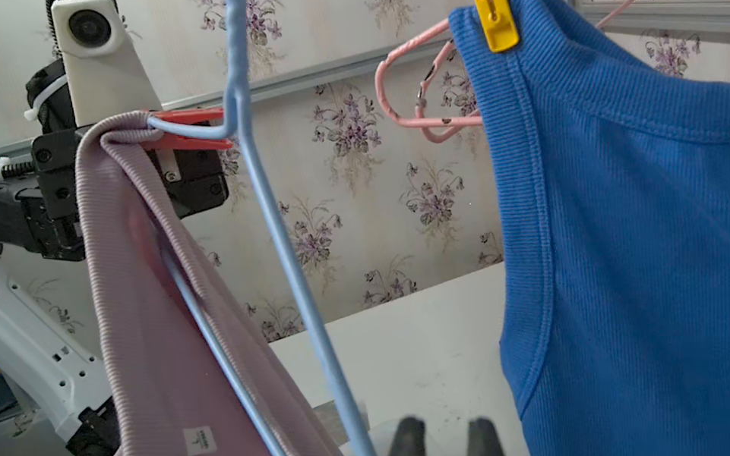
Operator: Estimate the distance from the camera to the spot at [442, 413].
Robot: 66.9 centimetres
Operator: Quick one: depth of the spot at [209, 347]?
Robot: 24.3 centimetres
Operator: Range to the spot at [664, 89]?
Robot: 17.9 centimetres
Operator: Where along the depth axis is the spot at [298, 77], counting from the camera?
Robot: 81.3 centimetres
